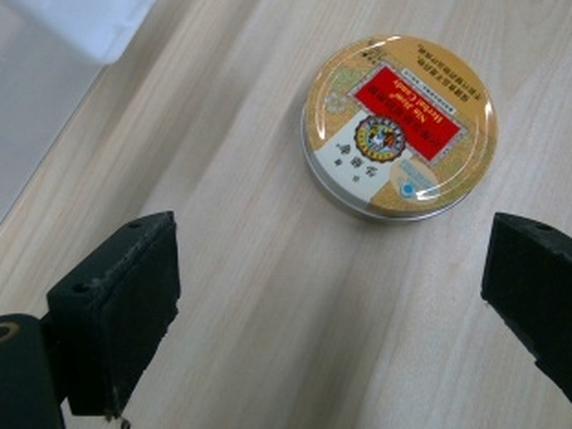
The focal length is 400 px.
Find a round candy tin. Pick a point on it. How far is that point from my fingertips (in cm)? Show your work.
Where the fingertips would meet: at (331, 235), depth ≈ 11.4 cm
Round candy tin: at (400, 118), depth ≈ 14.4 cm
Forward = object depth - fingertip depth = 14.4 - 11.4 = 3.0 cm
Right of the fingertips ≈ 2.8 cm
Down from the fingertips ≈ -4.0 cm
Total distance = √(forward² + right² + down²) = √(3.0² + 2.8² + (-4.0)²) = 5.7 cm
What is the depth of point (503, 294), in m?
0.090
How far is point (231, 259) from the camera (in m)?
0.152
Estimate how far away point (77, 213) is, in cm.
15.4
